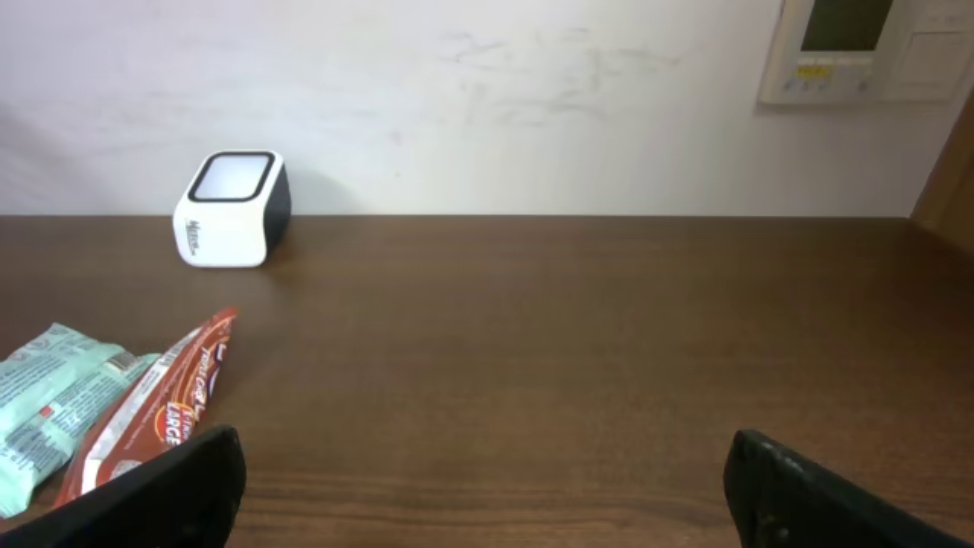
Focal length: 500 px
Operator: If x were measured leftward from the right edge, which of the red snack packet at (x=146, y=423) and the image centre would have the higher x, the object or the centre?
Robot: The object
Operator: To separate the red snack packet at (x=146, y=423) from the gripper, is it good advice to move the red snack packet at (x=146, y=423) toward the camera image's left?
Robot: Yes
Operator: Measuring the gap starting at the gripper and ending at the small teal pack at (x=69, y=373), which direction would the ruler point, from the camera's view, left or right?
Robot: Left
